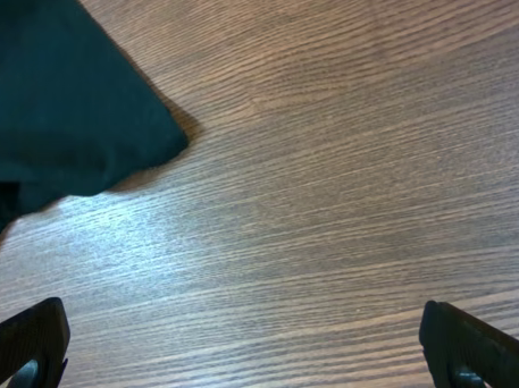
Quick one: gripper-relative move to the black fabric located at <32, 120>, all three components? 15.7 cm left, 0.3 cm up, 18.1 cm forward
